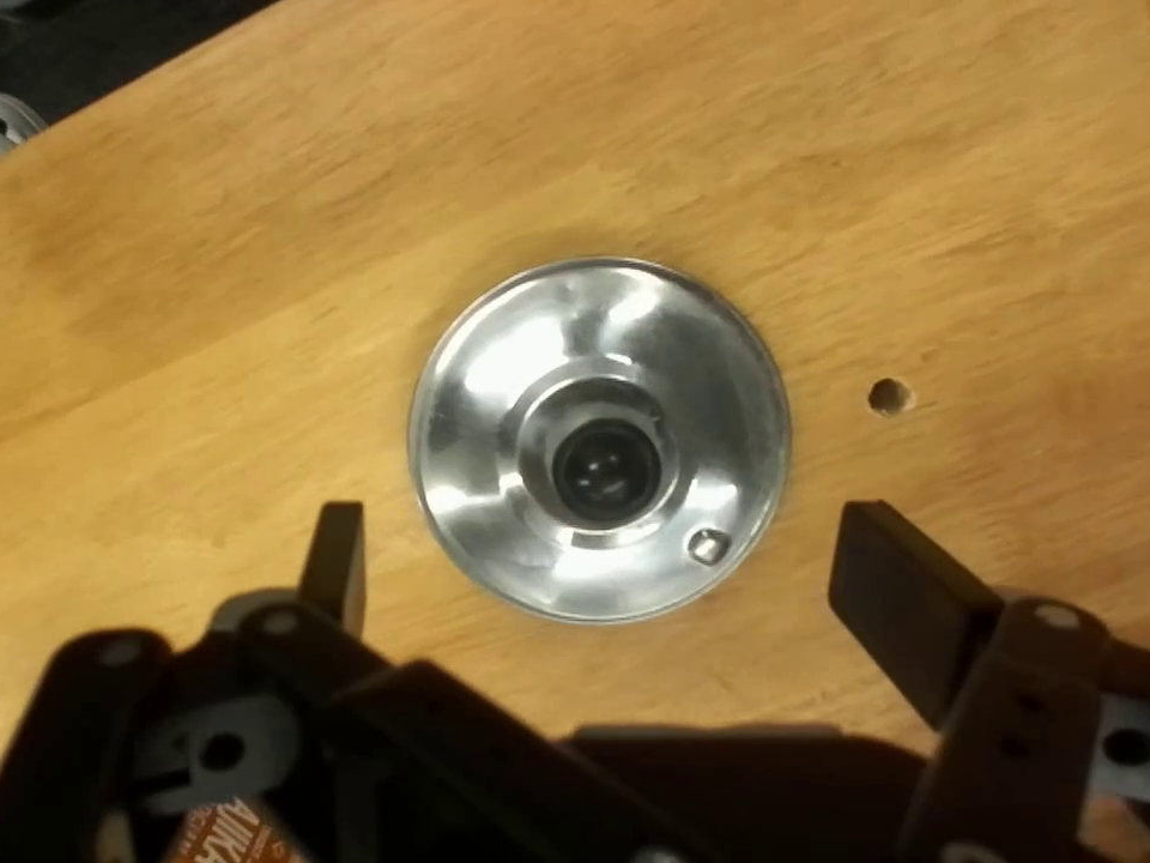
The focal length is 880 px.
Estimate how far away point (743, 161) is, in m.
0.21
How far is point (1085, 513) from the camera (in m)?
0.22
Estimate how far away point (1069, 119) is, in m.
0.20
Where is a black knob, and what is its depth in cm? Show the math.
Location: (607, 453)
Edge pixels: (569, 509), (644, 433)
Size in pixels = √((644 − 569)² + (509 − 433)²) = 107 px
Physical size ≈ 2.5 cm
Depth = focal length × physical size ÷ size in pixels = 880 × 2.5 ÷ 107 = 20.6 cm
